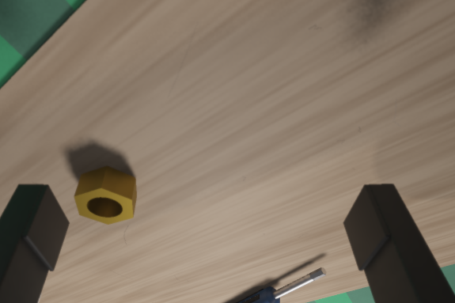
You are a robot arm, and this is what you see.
Prompt: how much further does the gripper need to advance to be level with the nut
I need it in centimetres. No need to be exact. Number only.
Response: 3

Prompt: How far left/right must the TCP travel to sit in line with the nut? I need it in centimetres. No need to be exact. Number only. Positive means right.
Response: -4

Prompt: I need to center on pixel (x=316, y=140). Shift left or right?
Response: right

Prompt: gripper has to go left to reach pixel (x=380, y=81)?
Response: Nope.

